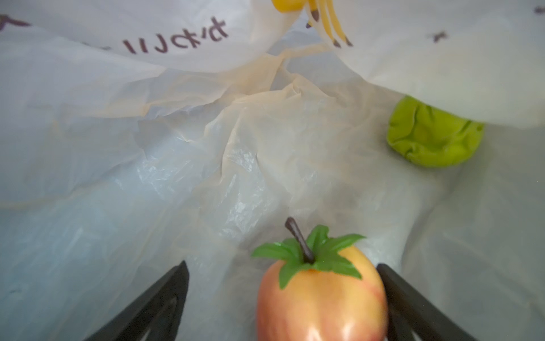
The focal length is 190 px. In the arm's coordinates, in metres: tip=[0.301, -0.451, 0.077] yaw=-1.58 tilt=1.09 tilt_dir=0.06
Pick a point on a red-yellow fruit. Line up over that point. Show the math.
Red-yellow fruit: at (321, 298)
Spot straight below the gripper: (274, 278)
Error right in the image ≈ 0.020 m
Error up in the image ≈ -0.009 m
Image right, in the arm's axes = (cos(yaw), sin(yaw)) = (cos(-1.58), sin(-1.58)) = (-0.009, -1.000)
Image up, in the arm's axes = (-sin(yaw), cos(yaw)) = (1.000, -0.009)
Move = error right × image right + error up × image up = 0.020 × (-0.009, -1.000) + (-0.009) × (1.000, -0.009) = (-0.009, -0.020) m
Target = tip + move = (0.301, -0.451) + (-0.009, -0.020) = (0.292, -0.471) m
Distance to move = √((-0.009)² + (-0.020)²) = 0.022 m
Lined up to begin with (within 0.02 m)? 0.022 ≥ 0.02, so no
